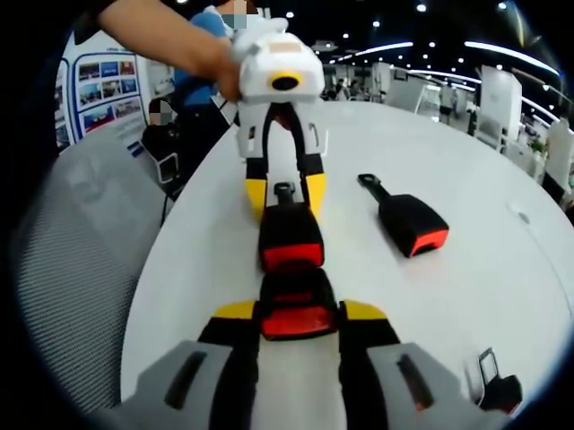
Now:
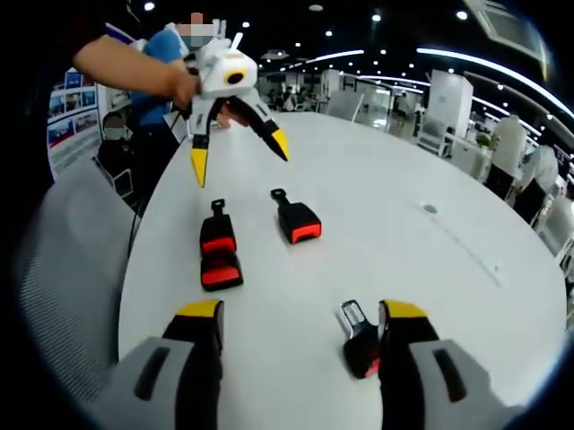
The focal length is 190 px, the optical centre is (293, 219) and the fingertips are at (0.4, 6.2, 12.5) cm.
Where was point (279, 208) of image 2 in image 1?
[379, 201]
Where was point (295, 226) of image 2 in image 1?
[417, 231]
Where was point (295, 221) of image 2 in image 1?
[415, 224]
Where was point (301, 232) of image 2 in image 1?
[425, 241]
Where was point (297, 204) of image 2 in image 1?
[403, 197]
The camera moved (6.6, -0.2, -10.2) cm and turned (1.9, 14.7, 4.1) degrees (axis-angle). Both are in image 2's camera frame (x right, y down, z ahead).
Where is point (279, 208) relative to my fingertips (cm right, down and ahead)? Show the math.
Match in image 1: (379, 201)
Lens distortion: too large to triangulate
Estimated depth: about 30.4 cm
Right of the camera = (x - centre x) * depth / focal length = (279 - 293) * 30.4 / 190 = -2.2 cm
Down from the camera = (y - centre y) * depth / focal length = (208 - 219) * 30.4 / 190 = -1.8 cm
From the fingertips = (right, down, depth) - fingertips = (-2.2, -1.8, 30.4) - (0.4, 6.2, 12.5) = (-2.6, -8.0, 17.9) cm
Is that point where the fingertips would close? no
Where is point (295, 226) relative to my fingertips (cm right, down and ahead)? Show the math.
Match in image 1: (417, 231)
Lens distortion: too large to triangulate
Estimated depth: about 25.8 cm
Right of the camera = (x - centre x) * depth / focal length = (295 - 293) * 25.8 / 190 = 0.3 cm
Down from the camera = (y - centre y) * depth / focal length = (226 - 219) * 25.8 / 190 = 1.0 cm
From the fingertips = (right, down, depth) - fingertips = (0.3, 1.0, 25.8) - (0.4, 6.2, 12.5) = (-0.1, -5.2, 13.3) cm
Is that point where the fingertips would close? no
